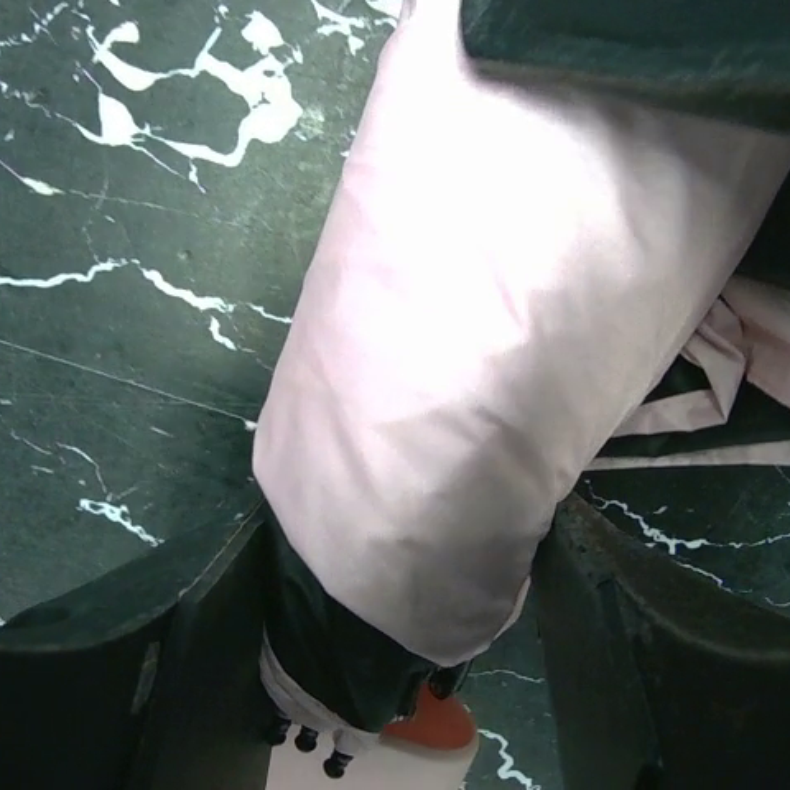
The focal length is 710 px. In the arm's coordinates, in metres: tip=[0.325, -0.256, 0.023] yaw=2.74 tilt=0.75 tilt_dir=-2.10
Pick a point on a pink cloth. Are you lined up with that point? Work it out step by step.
Pink cloth: pixel (550, 209)
Spot straight below the gripper: (412, 486)
Gap right in the picture ≈ 0.013 m
Gap up in the picture ≈ 0.050 m
Picture right, in the arm's axes = (cos(yaw), sin(yaw)) = (cos(2.74), sin(2.74)) = (-0.920, 0.391)
Picture up, in the arm's axes = (-sin(yaw), cos(yaw)) = (-0.391, -0.920)
Move = gap right × picture right + gap up × picture up = 0.013 × (-0.920, 0.391) + 0.050 × (-0.391, -0.920) = (-0.032, -0.041) m
Target = tip + move = (0.325, -0.256) + (-0.032, -0.041) = (0.293, -0.297) m
Distance to move = √((-0.032)² + (-0.041)²) = 0.052 m
Lined up (within 0.02 m)? 0.052 ≥ 0.02, so no
